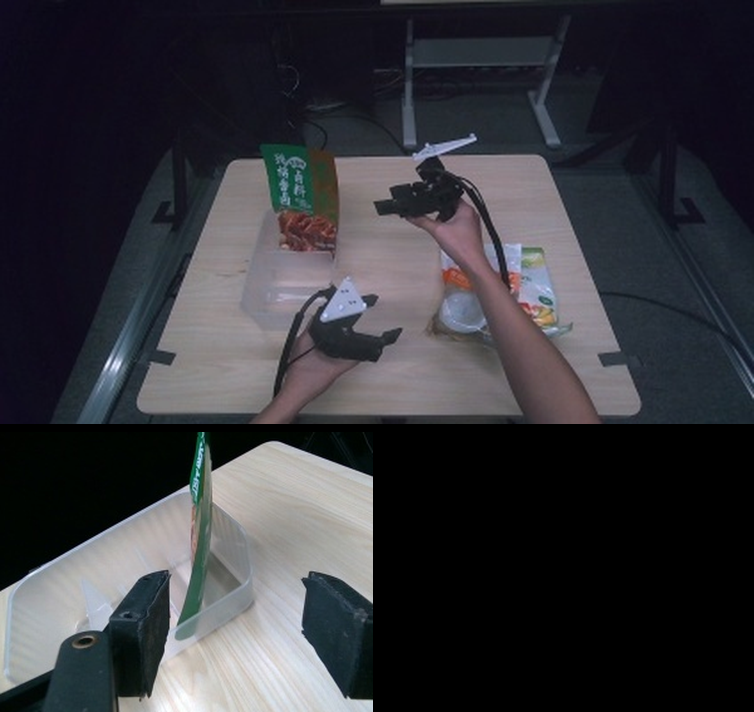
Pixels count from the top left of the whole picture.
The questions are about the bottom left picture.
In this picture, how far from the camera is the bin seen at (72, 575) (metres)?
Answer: 0.337 m
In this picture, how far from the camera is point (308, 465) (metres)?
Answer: 0.440 m
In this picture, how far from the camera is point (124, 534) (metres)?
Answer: 0.335 m
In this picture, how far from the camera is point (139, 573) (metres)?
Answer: 0.371 m
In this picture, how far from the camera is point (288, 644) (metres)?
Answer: 0.259 m
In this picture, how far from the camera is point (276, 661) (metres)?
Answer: 0.253 m
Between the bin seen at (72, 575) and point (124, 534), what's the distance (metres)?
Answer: 0.079 m
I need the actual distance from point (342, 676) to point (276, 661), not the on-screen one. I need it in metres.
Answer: 0.190 m
